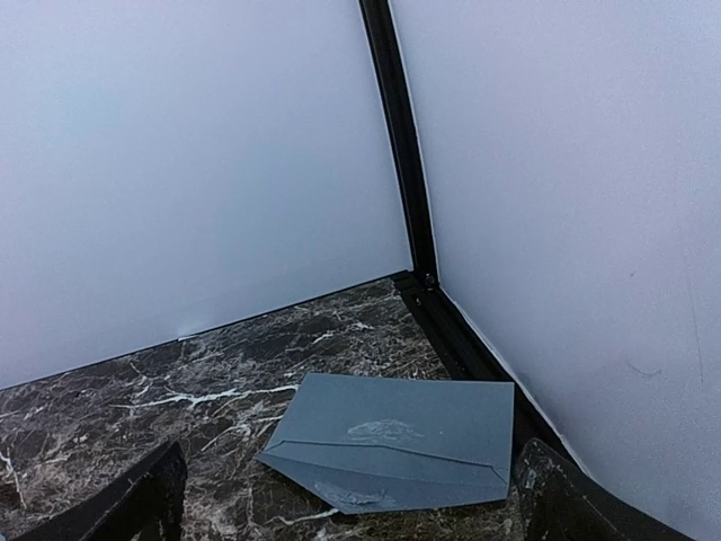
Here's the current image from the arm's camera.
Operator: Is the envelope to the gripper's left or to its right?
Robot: Right.
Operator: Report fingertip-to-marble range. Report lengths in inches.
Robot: 14.8 inches.
